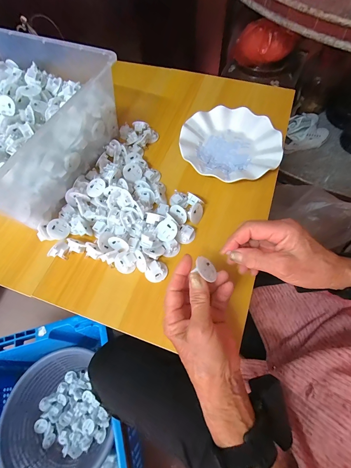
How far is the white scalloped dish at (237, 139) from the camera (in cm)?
46.6
